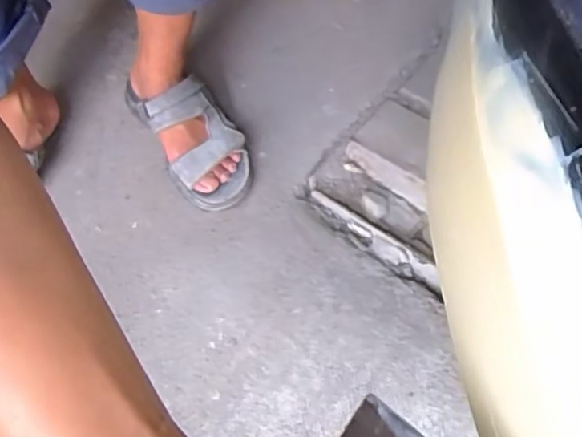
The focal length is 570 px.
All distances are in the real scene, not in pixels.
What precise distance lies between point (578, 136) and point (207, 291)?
0.476 metres

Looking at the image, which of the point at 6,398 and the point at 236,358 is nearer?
the point at 6,398

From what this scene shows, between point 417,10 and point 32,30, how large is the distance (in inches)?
24.67

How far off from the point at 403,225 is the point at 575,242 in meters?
0.567

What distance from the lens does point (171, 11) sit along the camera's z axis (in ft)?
2.040

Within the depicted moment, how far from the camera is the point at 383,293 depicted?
0.706m

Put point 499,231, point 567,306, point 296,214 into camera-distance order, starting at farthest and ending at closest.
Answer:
point 296,214, point 499,231, point 567,306

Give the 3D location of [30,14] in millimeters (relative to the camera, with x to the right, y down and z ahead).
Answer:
(-291, -230, 589)

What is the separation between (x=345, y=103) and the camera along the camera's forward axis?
33.30 inches

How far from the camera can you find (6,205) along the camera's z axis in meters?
0.204

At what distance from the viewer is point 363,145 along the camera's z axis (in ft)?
2.597

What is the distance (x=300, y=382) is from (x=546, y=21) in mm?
459

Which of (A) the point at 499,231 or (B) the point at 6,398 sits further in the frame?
(A) the point at 499,231

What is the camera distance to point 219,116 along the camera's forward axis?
736mm

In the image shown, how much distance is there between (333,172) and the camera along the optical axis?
0.792 metres

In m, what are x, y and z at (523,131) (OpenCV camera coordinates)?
(0.096, -0.038, 0.263)

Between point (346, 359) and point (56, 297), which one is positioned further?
point (346, 359)

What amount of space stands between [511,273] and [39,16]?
57.8 centimetres

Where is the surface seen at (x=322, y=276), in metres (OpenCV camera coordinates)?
(0.031, 0.066, 0.697)

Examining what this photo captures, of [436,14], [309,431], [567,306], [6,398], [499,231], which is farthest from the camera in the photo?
[436,14]

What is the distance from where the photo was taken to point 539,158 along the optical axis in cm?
25.6

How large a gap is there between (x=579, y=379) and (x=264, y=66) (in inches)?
28.56

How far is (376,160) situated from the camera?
783mm
